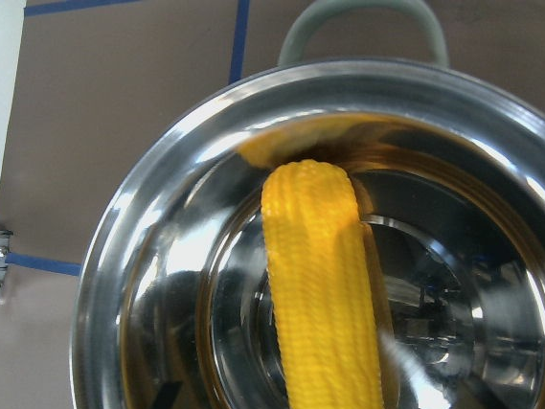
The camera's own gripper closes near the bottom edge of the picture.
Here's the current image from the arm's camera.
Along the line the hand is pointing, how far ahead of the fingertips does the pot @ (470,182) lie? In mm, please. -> About 47 millimetres.
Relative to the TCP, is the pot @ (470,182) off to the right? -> Yes.
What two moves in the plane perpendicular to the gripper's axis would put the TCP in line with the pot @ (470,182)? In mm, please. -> 72 millimetres to the right, 75 millimetres up.
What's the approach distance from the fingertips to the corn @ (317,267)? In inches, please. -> About 2.0 inches.
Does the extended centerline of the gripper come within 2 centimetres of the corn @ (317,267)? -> No.
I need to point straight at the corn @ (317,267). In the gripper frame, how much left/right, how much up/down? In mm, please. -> 4 millimetres to the right, 35 millimetres up.
